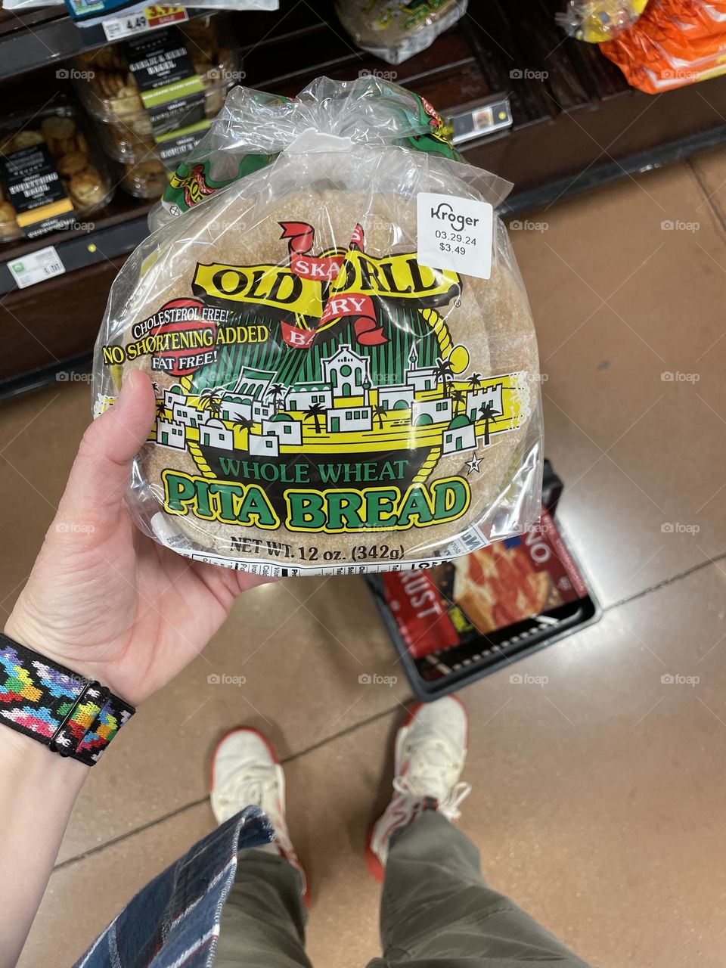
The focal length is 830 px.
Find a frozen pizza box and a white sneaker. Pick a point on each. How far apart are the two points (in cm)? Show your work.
Frozen pizza box: at (483, 608), depth ≈ 109.4 cm
White sneaker: at (422, 774), depth ≈ 105.0 cm
Difference across the image ≈ 21.9 cm
Depth difference = 109.4 − 105.0 = 4.4 cm
Total distance = √(difference across the image² + depth difference²) = √(21.9² + 4.4²) = 22.3 cm
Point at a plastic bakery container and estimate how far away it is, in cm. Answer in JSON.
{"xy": [157, 79], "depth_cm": 84.2}
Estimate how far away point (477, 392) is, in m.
0.625
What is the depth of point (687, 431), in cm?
121.2
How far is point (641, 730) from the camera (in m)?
1.142
